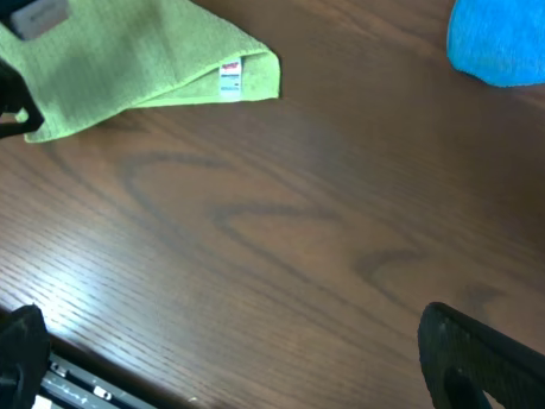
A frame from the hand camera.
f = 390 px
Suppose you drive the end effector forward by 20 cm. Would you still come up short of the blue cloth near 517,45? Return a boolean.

true

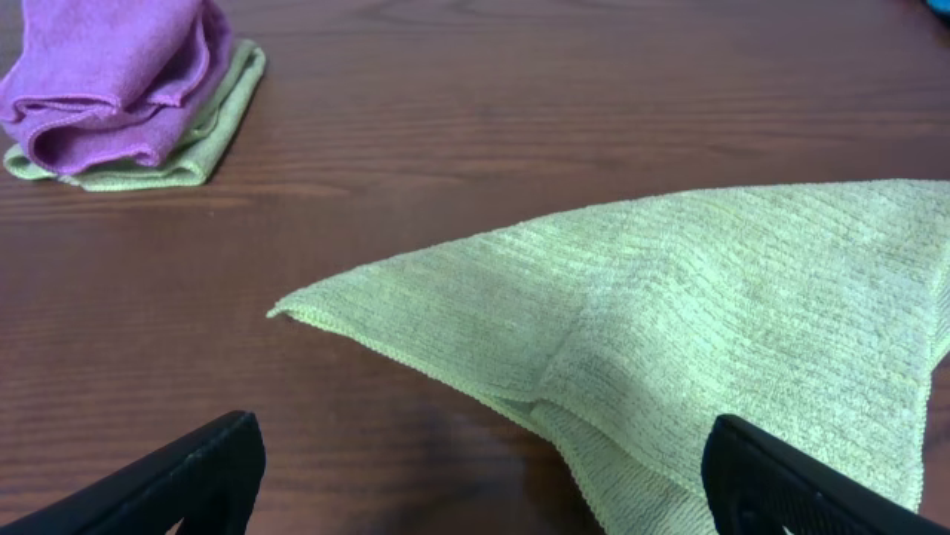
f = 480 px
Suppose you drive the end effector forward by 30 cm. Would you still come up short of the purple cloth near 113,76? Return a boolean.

false

